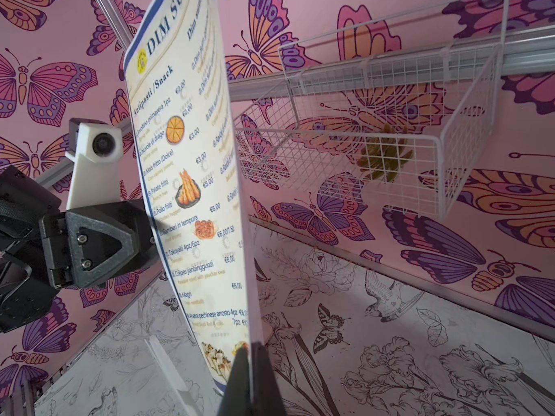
Q1. I'm trying to figure out if point <7, 141> or point <45, 361> is closer to the camera. Which?
A) point <45, 361>
B) point <7, 141>
A1. B

Q2. Quick one: depth of point <106, 39>?
A) 68 centimetres
B) 106 centimetres
A2. A

Q3. Could you estimate how much farther point <454, 274> is from the camera than point <90, 126>?
A) 31 centimetres
B) 45 centimetres
A3. A

Q4. Depth of point <513, 296> from the viewer?
A) 74 centimetres
B) 49 centimetres
A4. B

Q5. Give me the range from the camera to point <36, 290>.
A) 23 centimetres
B) 13 centimetres
A5. A

Q6. I need the actual distance from point <106, 39> to point <454, 274>, not the on-screen one.
A) 48 centimetres
B) 187 centimetres
C) 95 centimetres
A6. C

